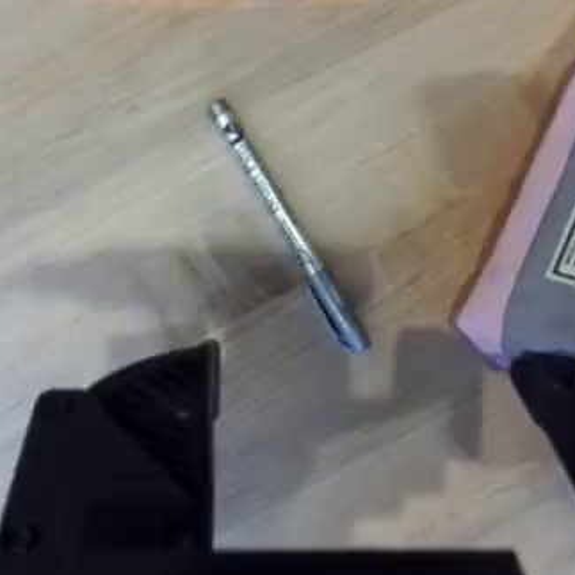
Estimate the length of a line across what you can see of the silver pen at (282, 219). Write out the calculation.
Actual span ~ 14.2 cm
Endpoints: (213, 102), (361, 351)
Span in the image = sqrt((361 - 213)**2 + (351 - 102)**2) = 290 px
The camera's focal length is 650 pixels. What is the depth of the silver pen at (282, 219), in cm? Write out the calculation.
Depth = focal length * actual span / span in the image = 650 * 14.2 / 290 = 31.8 cm
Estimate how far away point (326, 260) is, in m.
0.326
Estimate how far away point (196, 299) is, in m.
0.321
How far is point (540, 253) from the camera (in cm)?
28.8
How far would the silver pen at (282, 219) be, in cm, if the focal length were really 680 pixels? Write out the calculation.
Depth = focal length * actual span / span in the image = 680 * 14.2 / 290 = 33.3 cm
